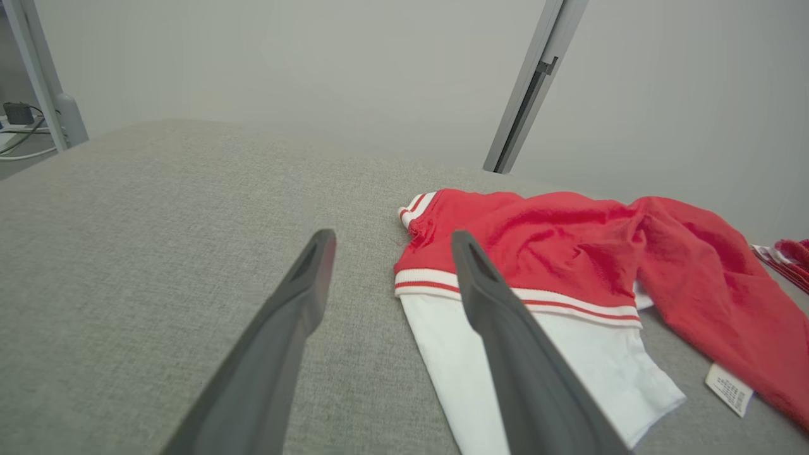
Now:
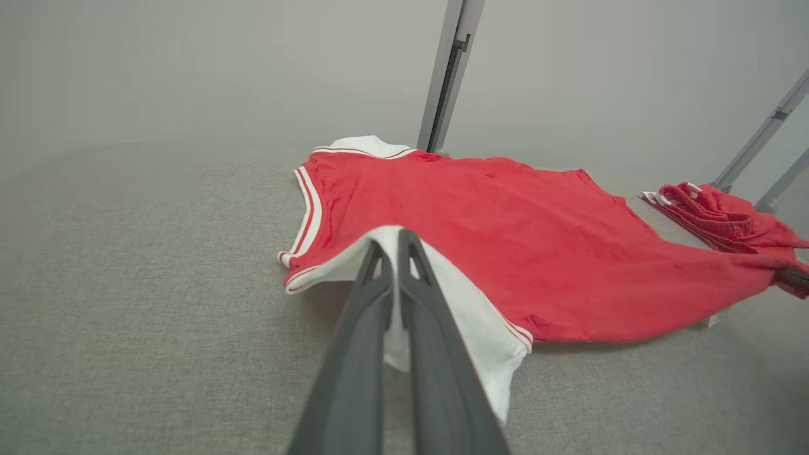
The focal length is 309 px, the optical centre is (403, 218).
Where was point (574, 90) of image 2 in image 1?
[666, 127]
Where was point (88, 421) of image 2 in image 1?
[110, 376]
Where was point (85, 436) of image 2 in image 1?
[103, 394]
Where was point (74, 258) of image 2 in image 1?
[140, 209]
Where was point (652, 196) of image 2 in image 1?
[765, 251]
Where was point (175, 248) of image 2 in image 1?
[238, 215]
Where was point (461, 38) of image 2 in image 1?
[547, 60]
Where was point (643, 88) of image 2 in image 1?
[747, 134]
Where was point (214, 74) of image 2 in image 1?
[299, 73]
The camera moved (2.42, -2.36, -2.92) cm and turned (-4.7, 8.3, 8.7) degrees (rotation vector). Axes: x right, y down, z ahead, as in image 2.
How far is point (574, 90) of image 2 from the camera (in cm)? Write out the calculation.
Match in image 1: (666, 127)
Lens distortion: too large to triangulate
Depth: about 74.2 cm
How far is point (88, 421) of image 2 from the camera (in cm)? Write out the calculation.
Match in image 1: (110, 376)
Lens distortion: too large to triangulate
Depth: about 15.3 cm
